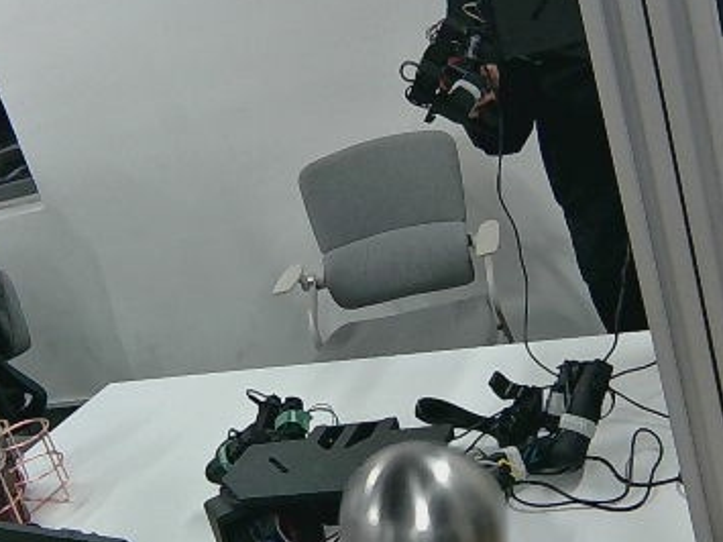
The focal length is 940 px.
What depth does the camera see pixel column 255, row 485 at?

0.97 metres

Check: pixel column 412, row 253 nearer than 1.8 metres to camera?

no

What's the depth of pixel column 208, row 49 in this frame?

2.75 metres

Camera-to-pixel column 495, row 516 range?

0.11 metres

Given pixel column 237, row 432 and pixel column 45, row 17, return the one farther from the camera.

pixel column 45, row 17

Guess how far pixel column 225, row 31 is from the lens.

2.71 metres

